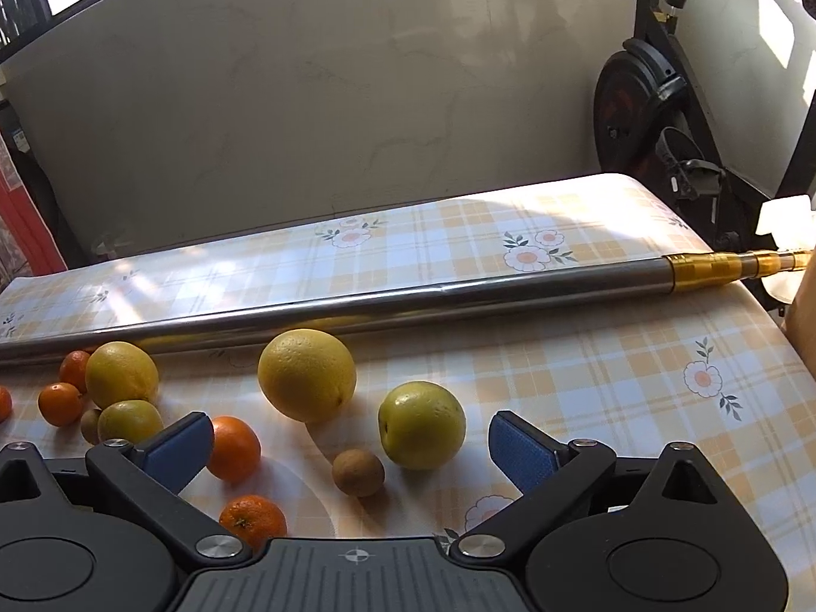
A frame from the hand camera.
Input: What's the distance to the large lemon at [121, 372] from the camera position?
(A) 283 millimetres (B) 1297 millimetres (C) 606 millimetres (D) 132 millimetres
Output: (A)
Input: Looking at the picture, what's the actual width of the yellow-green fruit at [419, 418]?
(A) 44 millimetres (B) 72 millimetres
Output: (A)
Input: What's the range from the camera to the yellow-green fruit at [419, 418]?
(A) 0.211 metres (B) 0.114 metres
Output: (A)
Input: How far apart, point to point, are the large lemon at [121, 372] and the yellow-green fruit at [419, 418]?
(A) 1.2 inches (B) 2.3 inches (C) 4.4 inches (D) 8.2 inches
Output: (D)
